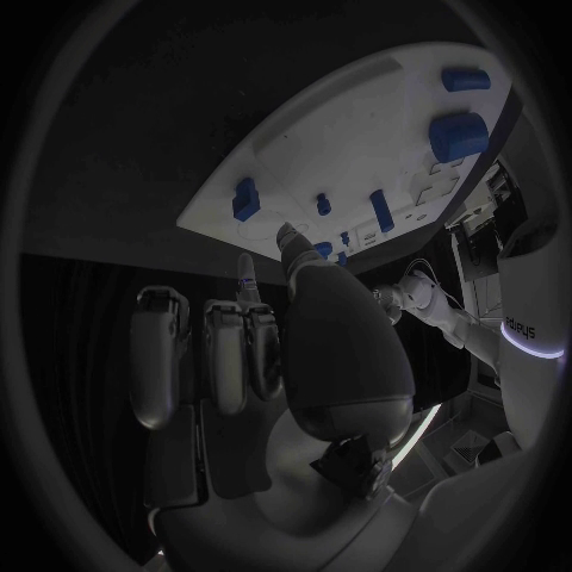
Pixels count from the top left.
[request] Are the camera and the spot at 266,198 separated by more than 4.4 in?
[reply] yes
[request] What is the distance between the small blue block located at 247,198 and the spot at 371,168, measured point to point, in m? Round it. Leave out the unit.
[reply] 0.11
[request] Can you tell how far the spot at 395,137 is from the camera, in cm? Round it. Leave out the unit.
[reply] 9
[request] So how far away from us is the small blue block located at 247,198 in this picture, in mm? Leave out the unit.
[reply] 122
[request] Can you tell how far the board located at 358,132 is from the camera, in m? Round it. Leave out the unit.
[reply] 0.09
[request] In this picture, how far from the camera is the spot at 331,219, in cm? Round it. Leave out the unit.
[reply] 20
